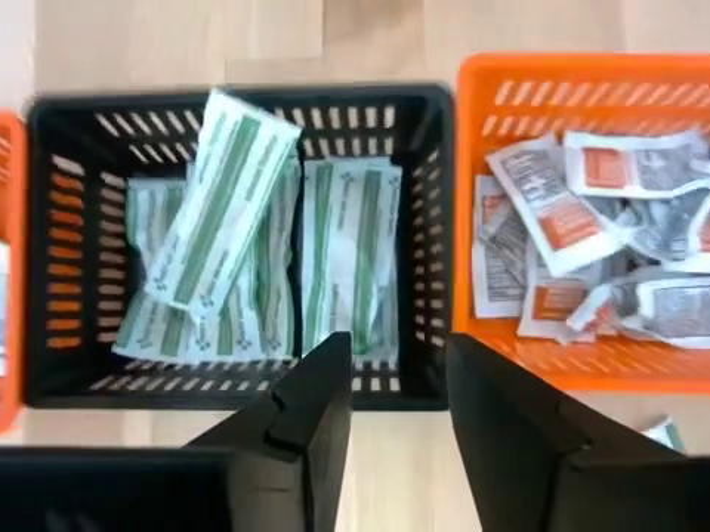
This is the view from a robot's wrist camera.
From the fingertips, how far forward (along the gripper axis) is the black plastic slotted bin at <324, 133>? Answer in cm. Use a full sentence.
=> Ignoring sideways offset, the black plastic slotted bin at <324, 133> is ahead of the fingertips along the approach axis by 9.9 centimetres.
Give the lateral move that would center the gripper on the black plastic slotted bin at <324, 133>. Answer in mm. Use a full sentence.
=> Measured sideways from the fingers, the position of the black plastic slotted bin at <324, 133> is 24 millimetres to the left.
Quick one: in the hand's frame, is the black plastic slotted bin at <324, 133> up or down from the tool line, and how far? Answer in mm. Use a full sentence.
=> The gripper's vertical error to the black plastic slotted bin at <324, 133>, expressed in its own frame, is 42 millimetres up.
